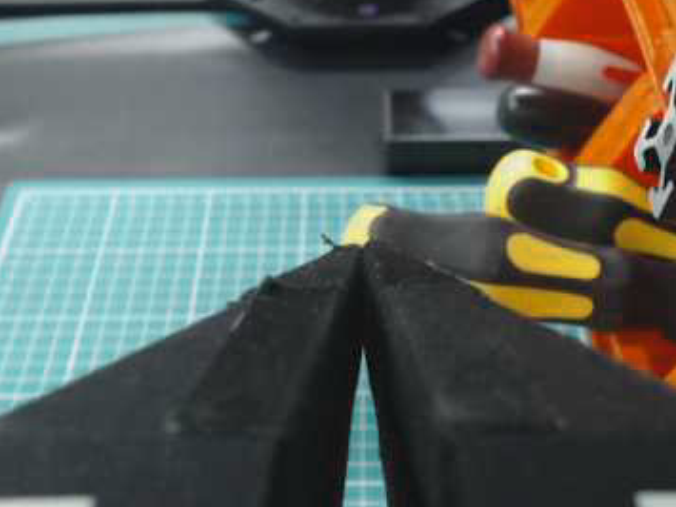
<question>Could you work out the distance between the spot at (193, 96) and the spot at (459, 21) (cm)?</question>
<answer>17.1 cm</answer>
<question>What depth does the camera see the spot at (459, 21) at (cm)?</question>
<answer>75.2 cm</answer>
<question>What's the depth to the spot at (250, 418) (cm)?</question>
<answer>9.1 cm</answer>
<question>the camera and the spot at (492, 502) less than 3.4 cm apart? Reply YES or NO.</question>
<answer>NO</answer>
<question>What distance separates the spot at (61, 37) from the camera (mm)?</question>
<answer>751 mm</answer>
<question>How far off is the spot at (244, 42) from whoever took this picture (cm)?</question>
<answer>74.9 cm</answer>
